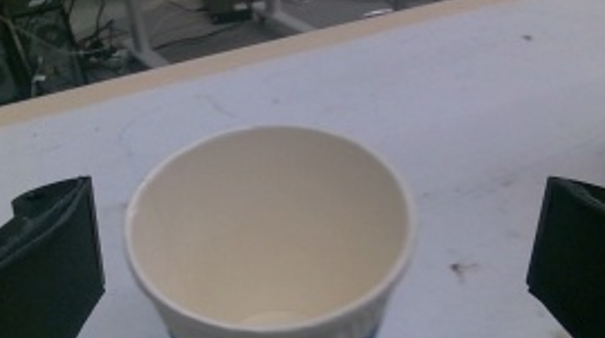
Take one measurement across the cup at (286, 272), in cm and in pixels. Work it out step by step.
Real span ≈ 7.2 cm
Edge pixels: (172, 336), (409, 205)
Span in pixels = √((409 - 172)² + (336 - 205)²) = 271 px
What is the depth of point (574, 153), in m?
0.296
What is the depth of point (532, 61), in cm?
38.8
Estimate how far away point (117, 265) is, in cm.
24.5
